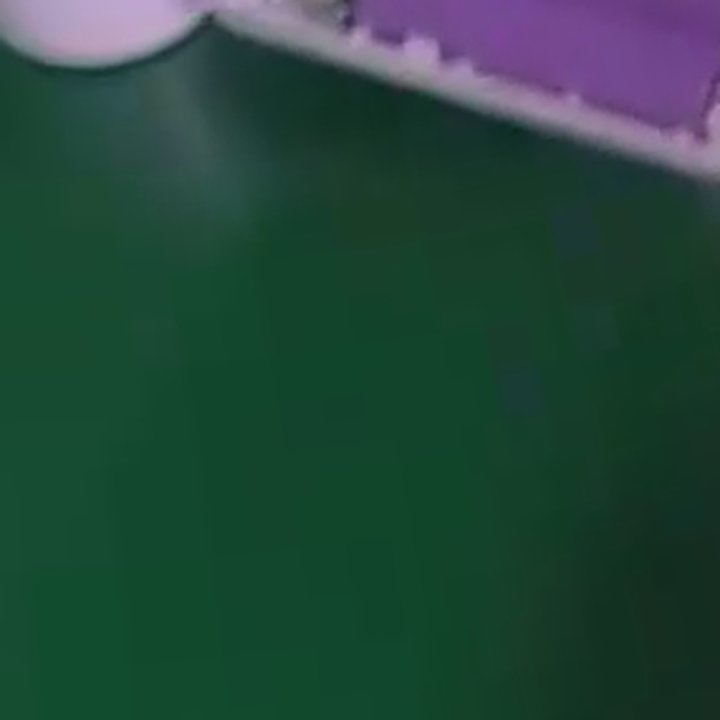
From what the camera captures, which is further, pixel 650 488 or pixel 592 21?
pixel 650 488

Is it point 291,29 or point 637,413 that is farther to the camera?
point 637,413

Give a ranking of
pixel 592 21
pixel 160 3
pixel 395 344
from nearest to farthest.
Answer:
1. pixel 592 21
2. pixel 160 3
3. pixel 395 344

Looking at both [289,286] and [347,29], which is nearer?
[347,29]

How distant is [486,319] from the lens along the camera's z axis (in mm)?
496

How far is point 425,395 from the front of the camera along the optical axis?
510mm

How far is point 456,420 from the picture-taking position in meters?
0.515

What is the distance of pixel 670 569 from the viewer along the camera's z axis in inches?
21.03

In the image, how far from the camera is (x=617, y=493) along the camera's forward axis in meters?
0.526

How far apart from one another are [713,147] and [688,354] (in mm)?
209

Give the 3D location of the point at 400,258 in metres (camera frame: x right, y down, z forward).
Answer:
(0.011, -0.027, 0.480)

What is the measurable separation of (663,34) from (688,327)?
7.86 inches

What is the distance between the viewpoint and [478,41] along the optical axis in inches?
12.04

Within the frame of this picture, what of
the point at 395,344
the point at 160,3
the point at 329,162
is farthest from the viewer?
the point at 395,344

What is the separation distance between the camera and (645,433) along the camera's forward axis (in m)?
0.516

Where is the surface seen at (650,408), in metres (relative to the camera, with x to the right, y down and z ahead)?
(0.083, 0.014, 0.512)

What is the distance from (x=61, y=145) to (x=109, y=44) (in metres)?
0.112

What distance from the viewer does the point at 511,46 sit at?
1.001 feet

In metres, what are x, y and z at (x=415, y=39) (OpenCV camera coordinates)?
(0.010, -0.056, 0.309)

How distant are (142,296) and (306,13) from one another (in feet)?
0.597

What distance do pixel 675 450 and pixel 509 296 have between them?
7.1 centimetres

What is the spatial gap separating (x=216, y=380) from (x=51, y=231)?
2.55 inches

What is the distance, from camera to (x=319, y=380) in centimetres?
50.5
